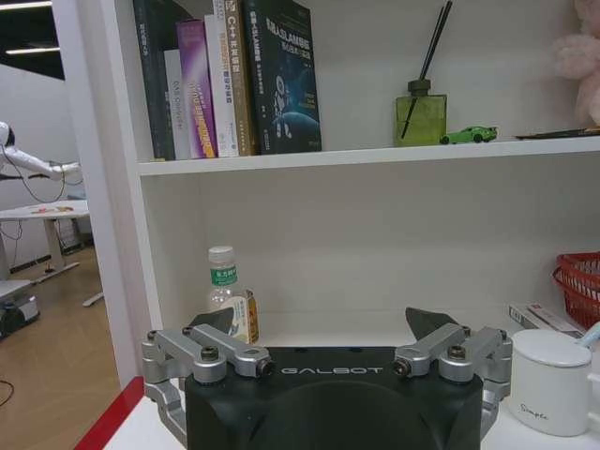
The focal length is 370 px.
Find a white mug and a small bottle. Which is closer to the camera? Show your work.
White mug: at (553, 377), depth ≈ 40.5 cm
Small bottle: at (424, 128), depth ≈ 64.5 cm
Depths: 40.5 < 64.5
Closer: white mug
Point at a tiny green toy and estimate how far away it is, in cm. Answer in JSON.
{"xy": [461, 136], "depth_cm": 51.9}
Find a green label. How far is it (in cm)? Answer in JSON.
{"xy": [217, 274], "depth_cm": 50.5}
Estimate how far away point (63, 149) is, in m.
4.086
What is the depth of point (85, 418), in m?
1.548
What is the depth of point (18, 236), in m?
3.585
